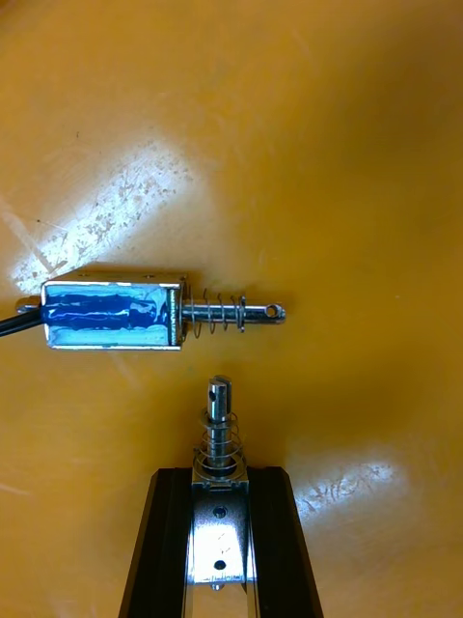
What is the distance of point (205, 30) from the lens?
0.258 ft

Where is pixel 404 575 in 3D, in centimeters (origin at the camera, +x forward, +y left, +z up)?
(10.8, -5.2, -7.9)

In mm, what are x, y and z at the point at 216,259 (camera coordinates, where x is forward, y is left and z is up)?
(89, 1, 9)

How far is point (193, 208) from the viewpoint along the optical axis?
0.087 m

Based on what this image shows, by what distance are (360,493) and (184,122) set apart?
10.4cm

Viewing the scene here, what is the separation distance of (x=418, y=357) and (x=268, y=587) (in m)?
0.059

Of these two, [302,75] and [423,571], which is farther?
[423,571]

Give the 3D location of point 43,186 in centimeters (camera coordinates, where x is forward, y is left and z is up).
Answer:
(8.8, 4.2, 2.6)

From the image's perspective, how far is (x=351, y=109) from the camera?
0.263 feet

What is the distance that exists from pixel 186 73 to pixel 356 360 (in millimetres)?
76

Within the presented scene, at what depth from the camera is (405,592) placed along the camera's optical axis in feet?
0.357

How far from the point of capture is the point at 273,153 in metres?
0.083

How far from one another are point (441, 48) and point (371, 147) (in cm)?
2.2

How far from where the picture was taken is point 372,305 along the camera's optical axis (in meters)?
0.089

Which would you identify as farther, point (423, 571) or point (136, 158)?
point (423, 571)

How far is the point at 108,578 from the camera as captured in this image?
0.379 ft

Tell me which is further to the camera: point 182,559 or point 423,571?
point 423,571

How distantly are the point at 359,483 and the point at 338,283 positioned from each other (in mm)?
55

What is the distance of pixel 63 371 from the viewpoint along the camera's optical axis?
100mm

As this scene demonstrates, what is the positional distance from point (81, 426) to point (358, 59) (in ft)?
0.363

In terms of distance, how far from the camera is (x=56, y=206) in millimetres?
89
